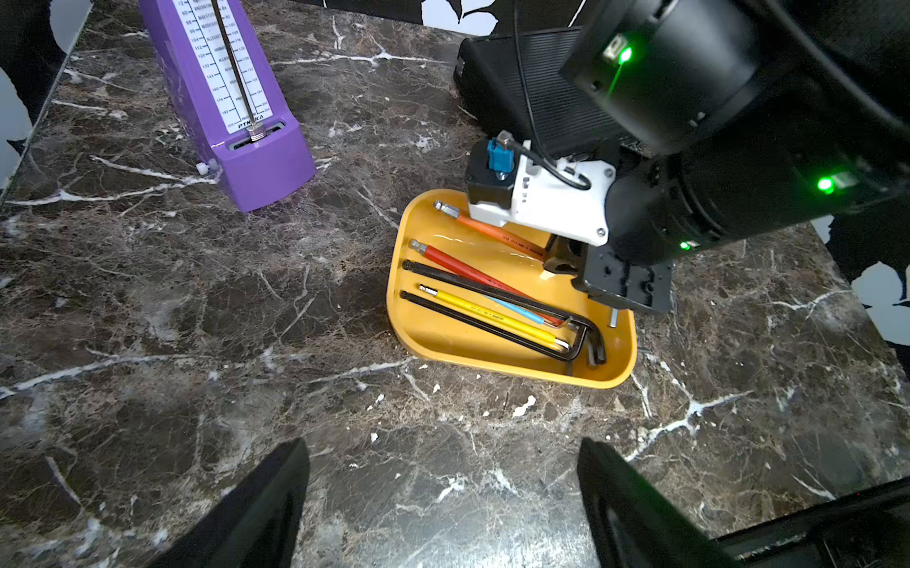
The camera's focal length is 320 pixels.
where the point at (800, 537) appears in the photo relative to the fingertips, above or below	below
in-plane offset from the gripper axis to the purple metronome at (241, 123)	18.2 centimeters left / 7.4 centimeters up
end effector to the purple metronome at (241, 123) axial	24.7 centimeters
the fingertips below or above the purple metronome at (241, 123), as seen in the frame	below
